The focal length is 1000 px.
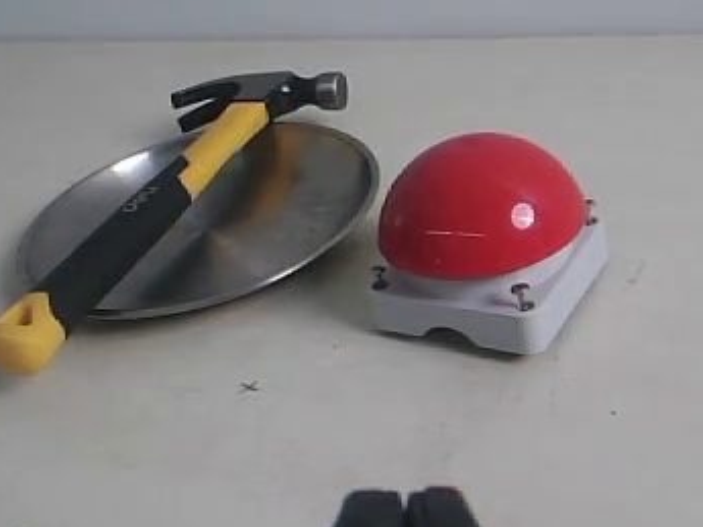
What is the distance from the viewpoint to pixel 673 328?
1.374ft

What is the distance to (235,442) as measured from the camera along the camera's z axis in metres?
0.417

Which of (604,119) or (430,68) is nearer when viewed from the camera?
(604,119)

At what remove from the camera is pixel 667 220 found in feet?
1.605

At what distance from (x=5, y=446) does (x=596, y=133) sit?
35.8cm

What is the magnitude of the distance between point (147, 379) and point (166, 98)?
0.352 meters

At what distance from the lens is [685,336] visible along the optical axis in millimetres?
413

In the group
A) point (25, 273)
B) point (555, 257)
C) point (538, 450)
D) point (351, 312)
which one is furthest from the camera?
point (25, 273)

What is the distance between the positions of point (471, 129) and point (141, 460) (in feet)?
1.001

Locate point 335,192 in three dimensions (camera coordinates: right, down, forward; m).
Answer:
(-0.009, -0.040, 0.570)

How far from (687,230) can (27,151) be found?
18.56 inches

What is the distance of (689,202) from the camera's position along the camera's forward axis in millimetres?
499

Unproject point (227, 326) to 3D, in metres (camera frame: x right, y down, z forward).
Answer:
(-0.060, 0.031, 0.490)

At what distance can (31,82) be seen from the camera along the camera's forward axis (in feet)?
2.794

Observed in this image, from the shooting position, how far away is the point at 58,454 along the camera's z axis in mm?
435

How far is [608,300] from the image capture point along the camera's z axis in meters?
0.444

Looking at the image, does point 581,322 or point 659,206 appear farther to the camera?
point 659,206

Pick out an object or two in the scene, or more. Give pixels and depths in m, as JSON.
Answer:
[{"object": "hammer", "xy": [161, 202], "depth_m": 0.526}, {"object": "silver plate", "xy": [296, 220], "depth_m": 0.562}, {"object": "red button", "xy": [481, 202], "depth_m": 0.414}]
